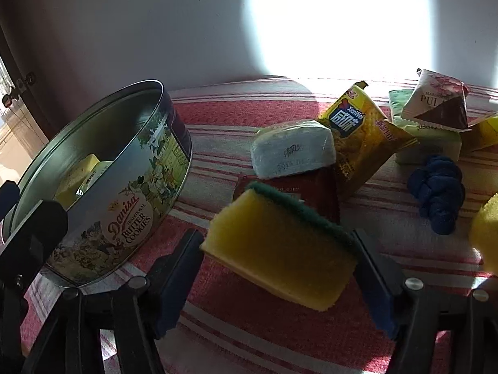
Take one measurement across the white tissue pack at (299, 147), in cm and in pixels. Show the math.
True size ≈ 4.7 cm
Edges: (250, 156), (333, 141)
Size in pixels = √((333 − 250)² + (156 − 141)²) = 84 px
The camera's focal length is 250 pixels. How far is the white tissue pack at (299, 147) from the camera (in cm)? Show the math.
Distance = focal length × true size ÷ size in pixels = 250 × 4.7 ÷ 84 = 14.0 cm
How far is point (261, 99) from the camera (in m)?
0.297
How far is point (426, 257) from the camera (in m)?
0.117
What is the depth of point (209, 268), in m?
0.149
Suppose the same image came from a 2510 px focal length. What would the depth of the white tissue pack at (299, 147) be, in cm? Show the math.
Distance = focal length × true size ÷ size in pixels = 2510 × 4.7 ÷ 84 = 140.4 cm
